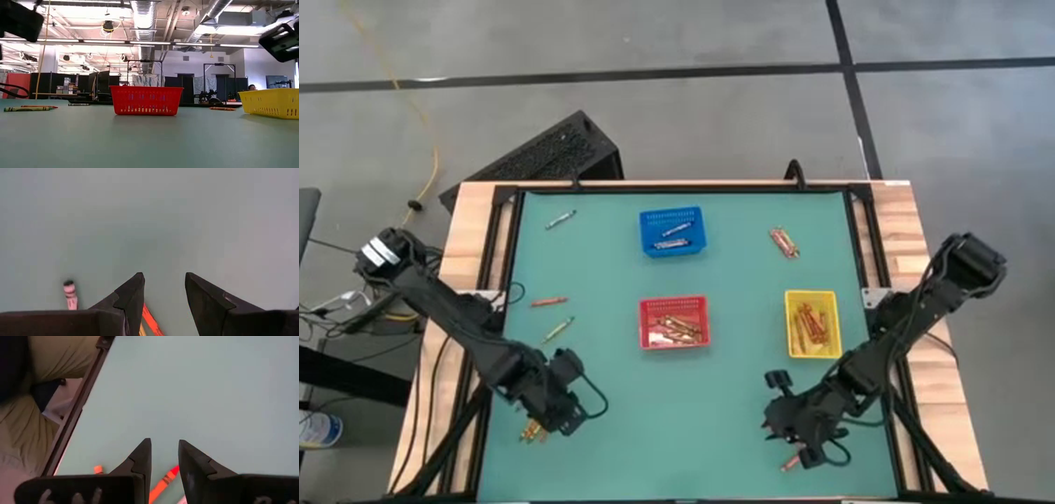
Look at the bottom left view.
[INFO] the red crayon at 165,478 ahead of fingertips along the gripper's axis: 2.6 cm
